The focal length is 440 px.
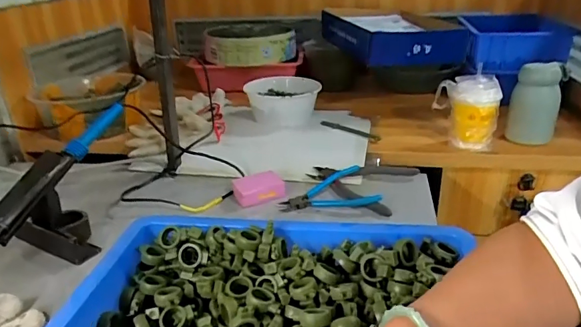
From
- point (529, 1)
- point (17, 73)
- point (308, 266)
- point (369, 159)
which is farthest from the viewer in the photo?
point (529, 1)

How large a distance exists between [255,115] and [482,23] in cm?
70.7

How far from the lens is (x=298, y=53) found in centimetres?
142.3

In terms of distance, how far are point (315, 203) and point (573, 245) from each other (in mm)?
393

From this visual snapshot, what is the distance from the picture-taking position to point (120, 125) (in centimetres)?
97.8

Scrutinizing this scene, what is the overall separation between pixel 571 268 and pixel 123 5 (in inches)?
54.52

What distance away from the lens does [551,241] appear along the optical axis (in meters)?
0.326

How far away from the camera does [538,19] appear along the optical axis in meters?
1.181

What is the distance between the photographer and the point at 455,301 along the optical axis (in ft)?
0.944

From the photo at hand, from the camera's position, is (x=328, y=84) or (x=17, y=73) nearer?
(x=17, y=73)

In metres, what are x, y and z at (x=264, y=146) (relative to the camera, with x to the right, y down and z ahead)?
(-0.051, -0.033, 0.851)

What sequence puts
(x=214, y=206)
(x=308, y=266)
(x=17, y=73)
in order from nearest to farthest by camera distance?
(x=308, y=266), (x=214, y=206), (x=17, y=73)

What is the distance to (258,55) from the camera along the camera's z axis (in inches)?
45.39

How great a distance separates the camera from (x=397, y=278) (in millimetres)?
407

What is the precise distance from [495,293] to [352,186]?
17.63 inches

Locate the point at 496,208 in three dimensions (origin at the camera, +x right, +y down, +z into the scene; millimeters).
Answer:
(396, 87, 849)

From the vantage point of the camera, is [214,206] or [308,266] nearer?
[308,266]

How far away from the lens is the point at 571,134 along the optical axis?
95.9cm

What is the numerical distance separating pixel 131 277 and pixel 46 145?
2.077 feet

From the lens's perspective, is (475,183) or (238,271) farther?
(475,183)

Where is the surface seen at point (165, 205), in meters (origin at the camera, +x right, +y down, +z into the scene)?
(-0.193, 0.065, 0.686)

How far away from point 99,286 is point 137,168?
0.431 m

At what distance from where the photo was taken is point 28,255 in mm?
644
